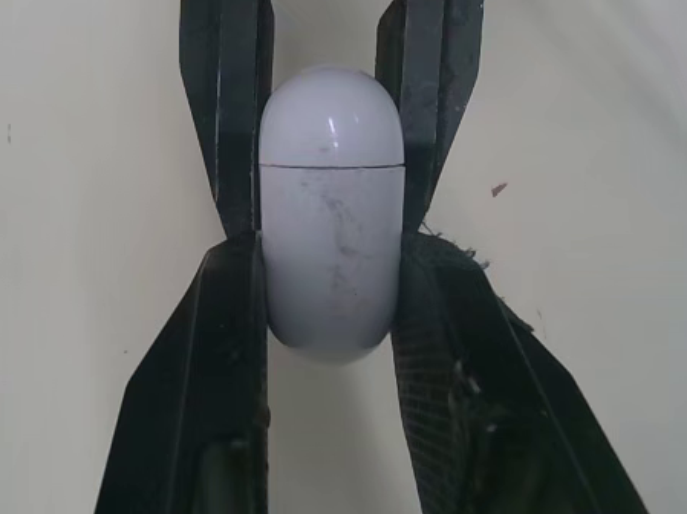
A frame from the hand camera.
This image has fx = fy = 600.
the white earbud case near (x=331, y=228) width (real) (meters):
0.020
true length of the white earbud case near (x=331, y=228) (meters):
0.042
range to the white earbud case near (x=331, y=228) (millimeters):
80
